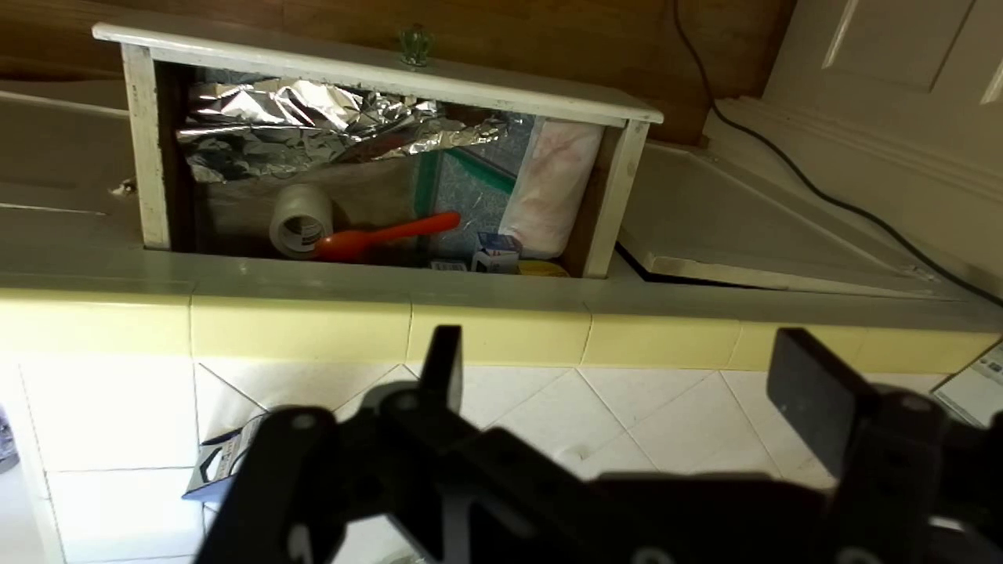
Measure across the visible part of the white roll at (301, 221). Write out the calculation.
Physical size ≈ 5.5 cm
Edges: (271, 221), (331, 221)
Size in the image = 331 - 271 = 60 px
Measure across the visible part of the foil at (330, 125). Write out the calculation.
Physical size ≈ 28.5 cm
Edges: (176, 135), (501, 114)
Size in the image = √((501 - 176)² + (135 - 114)²) = 326 px
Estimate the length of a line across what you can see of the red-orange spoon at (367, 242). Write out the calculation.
Physical size ≈ 14.9 cm
Edges: (318, 252), (456, 226)
Size in the image = √((456 - 318)² + (252 - 226)²) = 140 px
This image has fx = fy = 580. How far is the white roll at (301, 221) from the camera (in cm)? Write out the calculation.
Distance = focal length × physical size / size in the image = 580 × 5.5 / 60 = 53.2 cm
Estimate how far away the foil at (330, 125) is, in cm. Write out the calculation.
Distance = focal length × physical size / size in the image = 580 × 28.5 / 326 = 50.7 cm
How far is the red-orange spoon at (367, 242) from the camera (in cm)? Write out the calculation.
Distance = focal length × physical size / size in the image = 580 × 14.9 / 140 = 61.7 cm
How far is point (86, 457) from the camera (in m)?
0.45
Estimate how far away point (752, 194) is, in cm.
104.1
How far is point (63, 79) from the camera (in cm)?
108.2
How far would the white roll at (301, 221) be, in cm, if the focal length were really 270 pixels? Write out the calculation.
Distance = focal length × physical size / size in the image = 270 × 5.5 / 60 = 24.8 cm
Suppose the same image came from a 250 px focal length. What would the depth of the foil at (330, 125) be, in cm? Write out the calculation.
Distance = focal length × physical size / size in the image = 250 × 28.5 / 326 = 21.9 cm
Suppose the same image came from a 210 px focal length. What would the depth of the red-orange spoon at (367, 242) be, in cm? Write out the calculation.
Distance = focal length × physical size / size in the image = 210 × 14.9 / 140 = 22.4 cm
